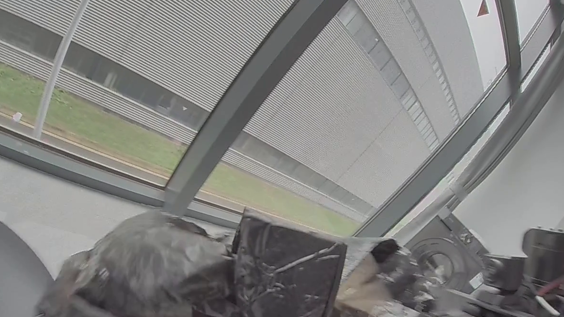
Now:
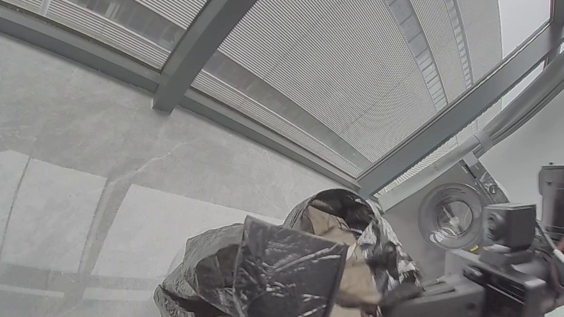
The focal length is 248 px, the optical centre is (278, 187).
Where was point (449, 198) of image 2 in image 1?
[430, 251]
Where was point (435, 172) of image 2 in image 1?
[416, 227]
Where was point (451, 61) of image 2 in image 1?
[414, 133]
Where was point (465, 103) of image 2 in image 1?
[435, 163]
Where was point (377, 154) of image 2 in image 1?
[360, 219]
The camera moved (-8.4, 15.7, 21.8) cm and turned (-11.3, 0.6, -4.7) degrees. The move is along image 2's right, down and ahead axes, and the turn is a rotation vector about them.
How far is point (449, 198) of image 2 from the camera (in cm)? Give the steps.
Match in image 1: (430, 251)
Lens distortion: too large to triangulate
Depth by eye ~ 140.1 cm
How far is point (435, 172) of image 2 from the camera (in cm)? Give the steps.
Match in image 1: (416, 227)
Lens distortion: too large to triangulate
Depth by eye ~ 163.0 cm
